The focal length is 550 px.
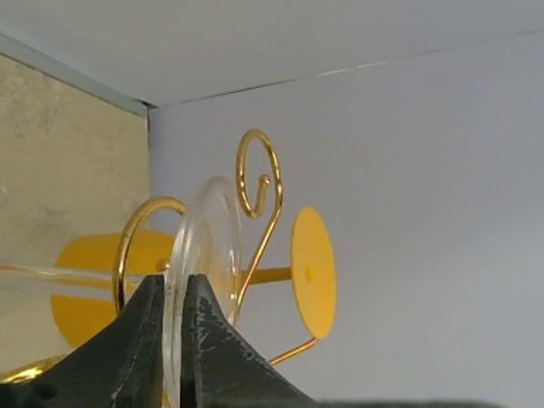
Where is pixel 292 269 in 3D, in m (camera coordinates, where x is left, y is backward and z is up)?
(-0.010, -0.292, -0.034)

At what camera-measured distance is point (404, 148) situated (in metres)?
0.753

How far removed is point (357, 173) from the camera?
30.24 inches

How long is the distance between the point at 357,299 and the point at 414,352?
9.4cm

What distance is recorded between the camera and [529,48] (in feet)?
2.347

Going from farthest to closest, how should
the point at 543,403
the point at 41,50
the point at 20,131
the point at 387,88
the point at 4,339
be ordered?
the point at 387,88
the point at 543,403
the point at 41,50
the point at 20,131
the point at 4,339

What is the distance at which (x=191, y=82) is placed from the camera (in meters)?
0.788

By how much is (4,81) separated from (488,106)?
58.0cm

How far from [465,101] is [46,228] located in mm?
542

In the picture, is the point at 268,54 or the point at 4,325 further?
the point at 268,54

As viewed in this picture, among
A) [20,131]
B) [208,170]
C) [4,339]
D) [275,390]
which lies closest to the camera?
[275,390]

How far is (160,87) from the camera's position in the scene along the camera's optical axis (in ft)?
2.613

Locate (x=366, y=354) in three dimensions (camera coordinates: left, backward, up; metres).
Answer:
(-0.121, -0.739, -0.196)

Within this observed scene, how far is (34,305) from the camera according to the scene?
0.566 metres

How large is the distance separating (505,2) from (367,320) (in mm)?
412

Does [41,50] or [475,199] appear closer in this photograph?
[41,50]

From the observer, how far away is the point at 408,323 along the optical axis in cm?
72.9

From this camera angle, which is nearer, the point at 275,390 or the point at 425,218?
the point at 275,390

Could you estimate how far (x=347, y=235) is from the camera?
0.763m

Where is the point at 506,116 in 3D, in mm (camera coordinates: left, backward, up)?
(-290, -718, 109)

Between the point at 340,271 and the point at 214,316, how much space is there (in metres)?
0.664

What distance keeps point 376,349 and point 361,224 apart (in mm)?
163

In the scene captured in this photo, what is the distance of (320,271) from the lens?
0.337 metres
